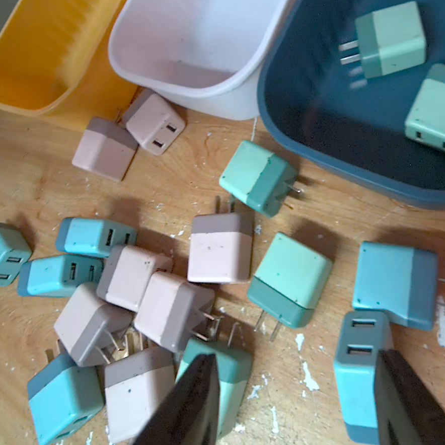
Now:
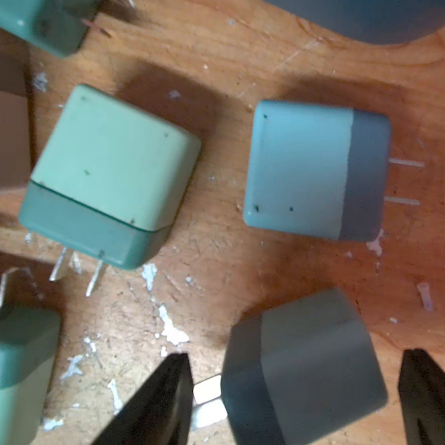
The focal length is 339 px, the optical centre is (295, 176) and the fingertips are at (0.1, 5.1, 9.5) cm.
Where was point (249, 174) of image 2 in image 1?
[355, 282]
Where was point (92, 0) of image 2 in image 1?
[285, 192]
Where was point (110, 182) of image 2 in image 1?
[288, 279]
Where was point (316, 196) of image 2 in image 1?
[392, 296]
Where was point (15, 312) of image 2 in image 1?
[234, 347]
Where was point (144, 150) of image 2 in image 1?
[305, 264]
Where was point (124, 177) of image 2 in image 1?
[295, 278]
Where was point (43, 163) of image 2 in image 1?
[260, 268]
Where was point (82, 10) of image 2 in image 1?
[280, 196]
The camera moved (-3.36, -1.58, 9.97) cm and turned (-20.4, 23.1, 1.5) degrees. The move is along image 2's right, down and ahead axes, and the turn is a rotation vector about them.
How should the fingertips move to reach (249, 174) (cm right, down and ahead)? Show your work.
Same point in image 1: (355, 282)
Lens distortion: small
Corrected for the turn = (355, 282) rotated by (20.4, -23.1, -1.5) degrees = (216, 157)
Parallax in x = 216 - 249 = -33 px
Pixels from centre = 216 - 295 = -79 px
Depth = (focal length · move right - pixels from centre · move ahead) / parallax = (339 · (-3.36) - (-79) · 9.97) / (-33) = (-1139.04 - (-787.63)) / (-33) = -351.41 / (-33) = 10.6 cm
Right of the camera = (x - centre x) · depth / focal length = (249 - 295) · 10.6 / 339 = -1.4 cm
Down from the camera = (y - centre y) · depth / focal length = (174 - 176) · 10.6 / 339 = -0.1 cm
From the fingertips = (right, down, depth) - fingertips = (-1.4, -0.1, 10.6) - (0.1, 5.1, 9.5) = (-1.5, -5.2, 1.1) cm
Between the fingers? no
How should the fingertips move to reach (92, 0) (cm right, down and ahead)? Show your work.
Same point in image 1: (285, 192)
Lens distortion: small, but non-square pixels can throw off triangulation
Estimated depth ≈ 12.4 cm
Right of the camera ≈ -7.4 cm
Down from the camera ≈ -6.0 cm
From the fingertips = (right, down, depth) - fingertips = (-7.4, -6.0, 12.4) - (0.1, 5.1, 9.5) = (-7.5, -11.1, 2.9) cm
Between the fingers? no
